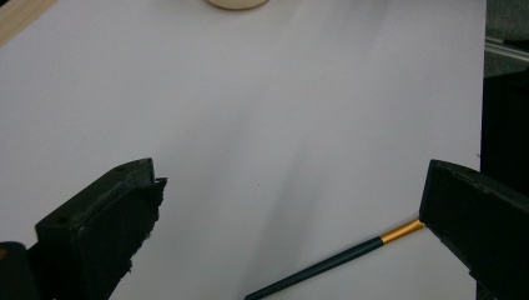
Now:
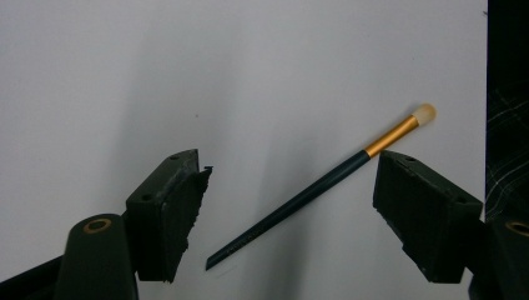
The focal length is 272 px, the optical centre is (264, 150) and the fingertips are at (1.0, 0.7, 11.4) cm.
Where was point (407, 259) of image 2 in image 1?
out of view
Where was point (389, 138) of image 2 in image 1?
[399, 232]
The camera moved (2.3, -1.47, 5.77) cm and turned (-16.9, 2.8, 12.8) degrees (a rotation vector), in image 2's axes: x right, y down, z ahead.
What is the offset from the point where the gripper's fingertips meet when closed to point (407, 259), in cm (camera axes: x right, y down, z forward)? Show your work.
Match in image 1: out of view, so can't triangulate
Estimated depth ≈ 14.9 cm
Right of the camera = (x - centre x) * depth / focal length = (407 - 264) * 14.9 / 272 = 7.8 cm
Down from the camera = (y - centre y) * depth / focal length = (259 - 150) * 14.9 / 272 = 6.0 cm
From the fingertips = (right, down, depth) - fingertips = (7.8, 6.0, 14.9) - (1.0, 0.7, 11.4) = (6.8, 5.3, 3.5) cm
Between the fingers? no
